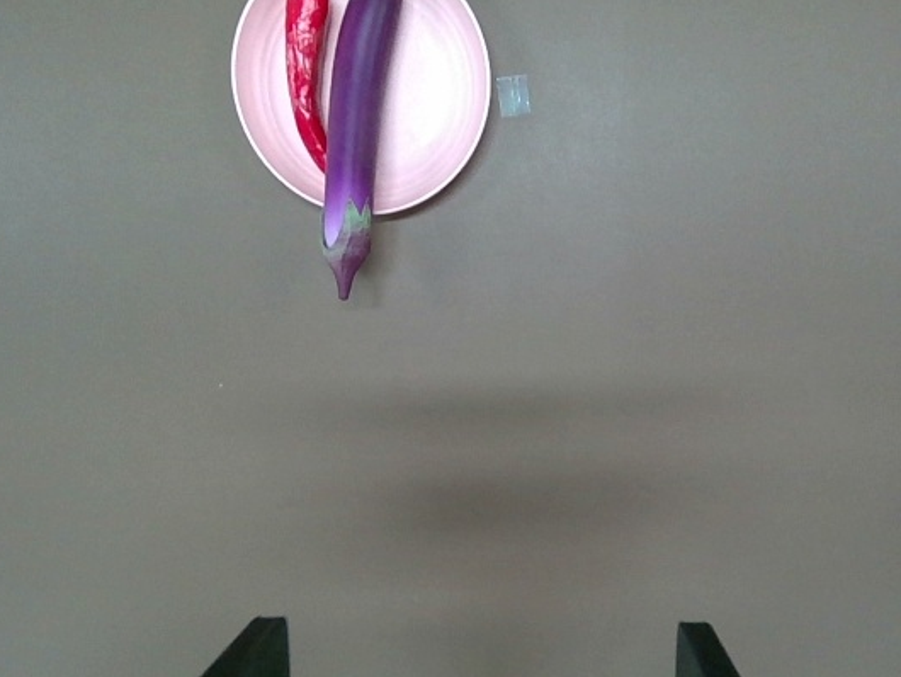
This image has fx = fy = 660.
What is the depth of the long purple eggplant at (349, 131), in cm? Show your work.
Real size ~ 3.6 cm
Edge pixels: (328, 128), (377, 135)
Size in pixels = sqrt((377 - 328)**2 + (135 - 128)**2) = 49 px
Distance = focal length * real size / size in pixels = 660 * 3.6 / 49 = 48.5 cm
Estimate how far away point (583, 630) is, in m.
0.623
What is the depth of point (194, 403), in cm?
57.8
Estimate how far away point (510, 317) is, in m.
0.562
